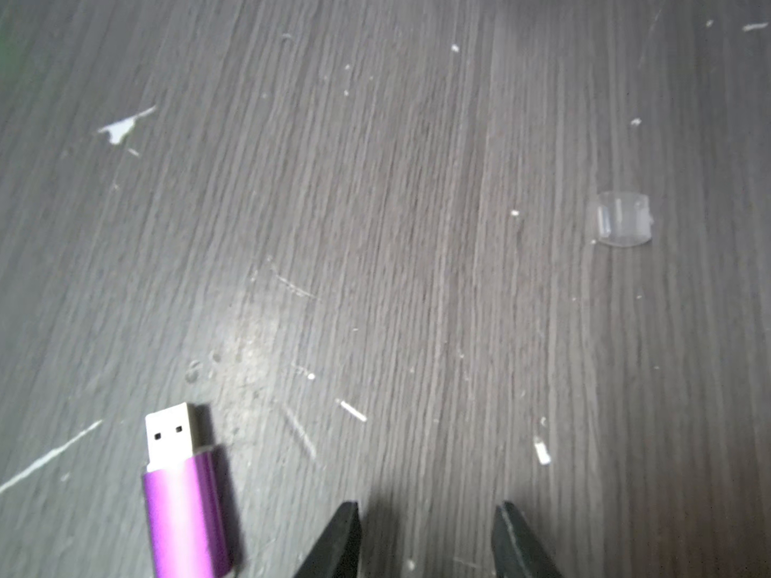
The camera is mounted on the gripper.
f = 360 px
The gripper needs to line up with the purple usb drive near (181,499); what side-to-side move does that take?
Left 2.7 in.

